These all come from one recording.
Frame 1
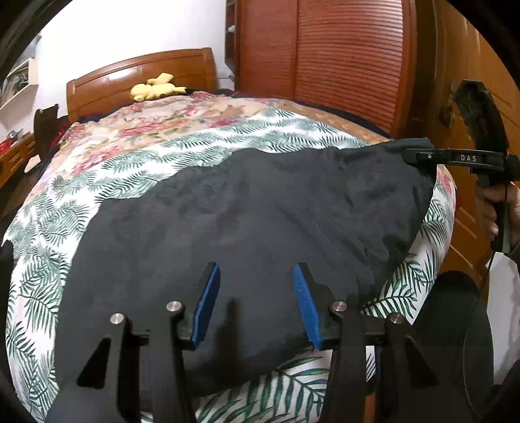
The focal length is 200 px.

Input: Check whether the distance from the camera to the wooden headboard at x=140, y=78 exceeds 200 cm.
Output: no
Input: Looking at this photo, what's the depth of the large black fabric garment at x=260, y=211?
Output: 21.9 cm
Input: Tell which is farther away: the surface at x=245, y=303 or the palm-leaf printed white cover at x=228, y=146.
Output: the palm-leaf printed white cover at x=228, y=146
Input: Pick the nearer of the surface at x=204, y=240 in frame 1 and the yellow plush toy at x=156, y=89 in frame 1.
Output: the surface at x=204, y=240 in frame 1
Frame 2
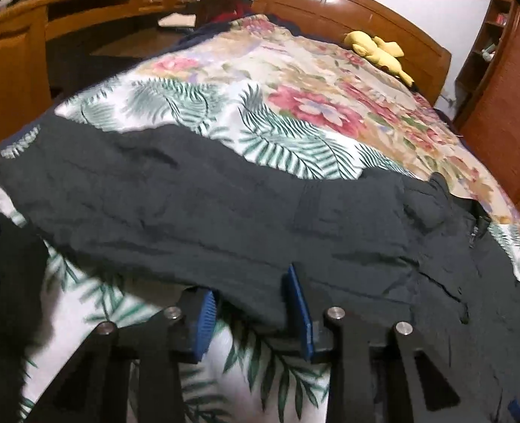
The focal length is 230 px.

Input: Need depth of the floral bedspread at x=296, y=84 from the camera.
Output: 47.8 cm
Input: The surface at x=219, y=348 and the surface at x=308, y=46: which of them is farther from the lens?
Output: the surface at x=308, y=46
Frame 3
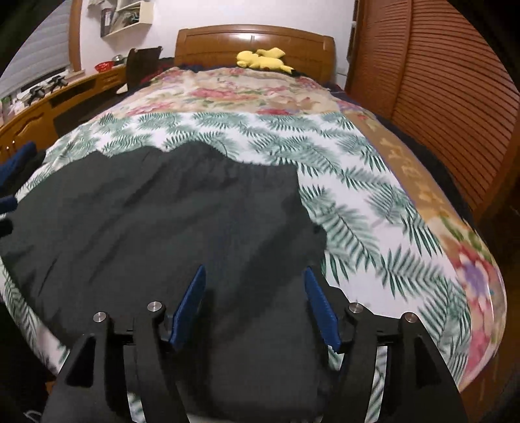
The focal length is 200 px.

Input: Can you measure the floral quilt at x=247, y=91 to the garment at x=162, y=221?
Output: 94.1 cm
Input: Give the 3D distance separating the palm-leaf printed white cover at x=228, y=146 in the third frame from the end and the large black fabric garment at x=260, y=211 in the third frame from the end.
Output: 37.0 cm
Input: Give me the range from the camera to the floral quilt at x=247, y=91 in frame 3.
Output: 89.1 cm
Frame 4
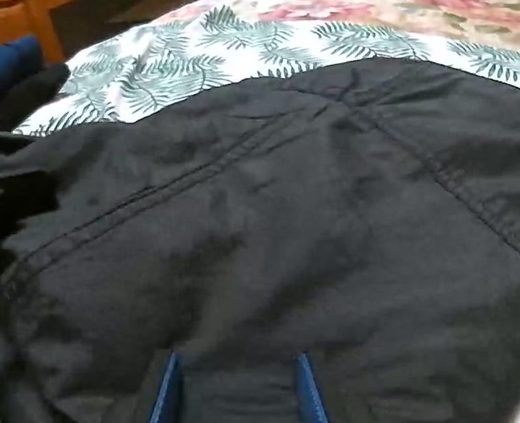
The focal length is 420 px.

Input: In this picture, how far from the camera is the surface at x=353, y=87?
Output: 23.2 cm
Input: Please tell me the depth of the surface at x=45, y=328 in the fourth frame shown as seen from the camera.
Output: 13.6 cm
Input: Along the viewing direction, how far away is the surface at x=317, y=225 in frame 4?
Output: 16.0 cm
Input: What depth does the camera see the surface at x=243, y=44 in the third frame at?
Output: 126.7 cm
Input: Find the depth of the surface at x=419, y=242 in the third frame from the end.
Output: 21.1 cm
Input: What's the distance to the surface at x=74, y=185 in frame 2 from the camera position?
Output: 12.6 cm
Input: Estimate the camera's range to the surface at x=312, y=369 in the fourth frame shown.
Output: 10.5 cm
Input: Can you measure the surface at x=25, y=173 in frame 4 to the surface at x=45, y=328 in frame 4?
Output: 5.9 cm
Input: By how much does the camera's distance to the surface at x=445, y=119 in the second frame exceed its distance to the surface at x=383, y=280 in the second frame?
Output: 91.8 cm
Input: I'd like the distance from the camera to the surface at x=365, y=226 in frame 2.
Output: 16.9 cm
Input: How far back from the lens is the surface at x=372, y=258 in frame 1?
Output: 16.4 cm
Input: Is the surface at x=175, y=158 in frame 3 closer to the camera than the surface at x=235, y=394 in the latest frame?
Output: no
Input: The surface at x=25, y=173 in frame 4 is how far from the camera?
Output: 14.2 cm
